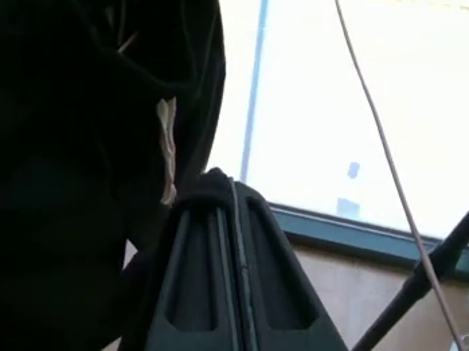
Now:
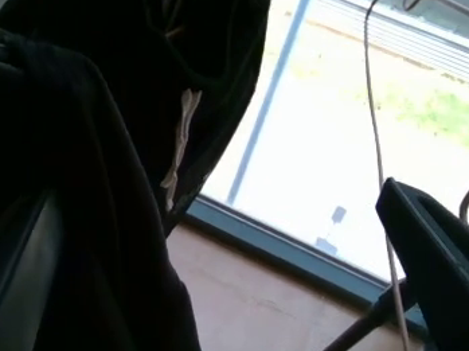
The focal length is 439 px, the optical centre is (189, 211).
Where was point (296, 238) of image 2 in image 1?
[312, 211]
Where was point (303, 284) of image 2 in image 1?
[332, 255]
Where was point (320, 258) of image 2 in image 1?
[343, 225]
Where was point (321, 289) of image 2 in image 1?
[353, 256]
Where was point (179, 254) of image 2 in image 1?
hidden
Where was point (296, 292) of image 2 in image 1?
[328, 265]
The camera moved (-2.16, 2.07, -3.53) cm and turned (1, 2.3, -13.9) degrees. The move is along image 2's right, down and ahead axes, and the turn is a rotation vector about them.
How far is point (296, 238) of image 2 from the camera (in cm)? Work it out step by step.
In image 1: (312, 211)
Lens distortion: small
Corrected for the turn = (312, 211) rotated by (-1, -2.3, 13.9) degrees = (289, 246)
Shift in y = 246 - 238 = 8 px, too small to triangulate
Estimated depth ~ 133.0 cm
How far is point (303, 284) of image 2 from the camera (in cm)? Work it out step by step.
In image 1: (332, 255)
Lens distortion: small
Corrected for the turn = (332, 255) rotated by (-1, -2.3, 13.9) degrees = (298, 293)
Shift in y = 293 - 284 = 9 px, too small to triangulate
Estimated depth ~ 131.3 cm
